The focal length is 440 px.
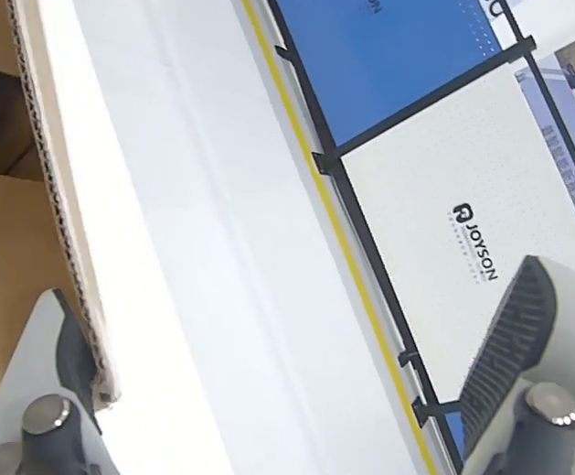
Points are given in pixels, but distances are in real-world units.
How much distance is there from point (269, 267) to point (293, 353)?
345 millimetres

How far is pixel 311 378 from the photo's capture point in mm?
1721

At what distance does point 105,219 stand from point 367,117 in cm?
210.2

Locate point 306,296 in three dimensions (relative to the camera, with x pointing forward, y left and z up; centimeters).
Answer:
(191.0, -6.8, -27.3)

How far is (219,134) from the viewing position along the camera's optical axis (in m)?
1.86

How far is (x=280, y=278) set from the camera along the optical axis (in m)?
1.81

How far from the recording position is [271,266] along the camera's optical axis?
5.889ft

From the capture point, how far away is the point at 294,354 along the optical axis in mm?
1696

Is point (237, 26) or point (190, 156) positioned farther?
point (237, 26)

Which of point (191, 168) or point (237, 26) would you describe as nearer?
point (191, 168)

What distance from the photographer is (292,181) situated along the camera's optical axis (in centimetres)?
219.1

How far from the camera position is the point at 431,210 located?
2255mm

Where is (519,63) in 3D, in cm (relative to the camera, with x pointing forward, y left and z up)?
(196.3, -105.0, 77.9)

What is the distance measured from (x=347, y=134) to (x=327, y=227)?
0.55 metres

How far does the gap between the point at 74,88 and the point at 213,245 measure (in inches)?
43.50

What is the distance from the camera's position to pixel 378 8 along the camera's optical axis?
2.27 metres

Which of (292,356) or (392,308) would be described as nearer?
(292,356)

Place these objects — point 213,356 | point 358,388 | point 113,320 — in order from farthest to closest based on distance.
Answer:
point 358,388 > point 213,356 > point 113,320

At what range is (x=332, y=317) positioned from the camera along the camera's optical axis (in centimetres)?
201.5

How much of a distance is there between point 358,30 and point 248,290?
155.9cm

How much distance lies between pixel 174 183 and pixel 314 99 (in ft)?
4.18

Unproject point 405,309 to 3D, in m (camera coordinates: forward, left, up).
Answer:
(2.360, -0.613, -0.414)

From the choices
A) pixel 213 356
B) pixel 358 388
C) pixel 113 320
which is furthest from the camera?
pixel 358 388
